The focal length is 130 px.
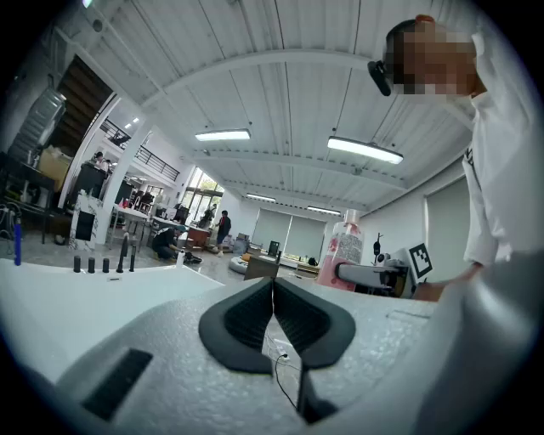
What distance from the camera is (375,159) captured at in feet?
6.345

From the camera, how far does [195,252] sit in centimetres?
366.2

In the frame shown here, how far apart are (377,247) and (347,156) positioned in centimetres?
191.1

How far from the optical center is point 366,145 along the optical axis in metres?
1.426

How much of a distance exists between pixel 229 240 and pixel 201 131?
4847 mm

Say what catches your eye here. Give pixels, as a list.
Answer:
- bottle (342, 251)

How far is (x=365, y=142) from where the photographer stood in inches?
66.81

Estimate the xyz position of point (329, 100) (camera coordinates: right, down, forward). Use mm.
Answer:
(748, -1504, 1271)

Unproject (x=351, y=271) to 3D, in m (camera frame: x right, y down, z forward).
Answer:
(0.108, 0.077, 0.151)

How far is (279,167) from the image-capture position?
127.41 inches

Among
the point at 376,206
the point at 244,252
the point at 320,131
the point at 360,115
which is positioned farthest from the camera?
the point at 244,252

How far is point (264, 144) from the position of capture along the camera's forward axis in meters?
2.474

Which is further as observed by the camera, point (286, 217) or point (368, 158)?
point (286, 217)

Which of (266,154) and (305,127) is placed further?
(266,154)

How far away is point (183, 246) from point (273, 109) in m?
4.376

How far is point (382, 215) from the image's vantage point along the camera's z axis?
3.302m

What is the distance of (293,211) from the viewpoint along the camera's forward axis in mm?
5817

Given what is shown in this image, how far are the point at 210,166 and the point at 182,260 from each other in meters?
3.794
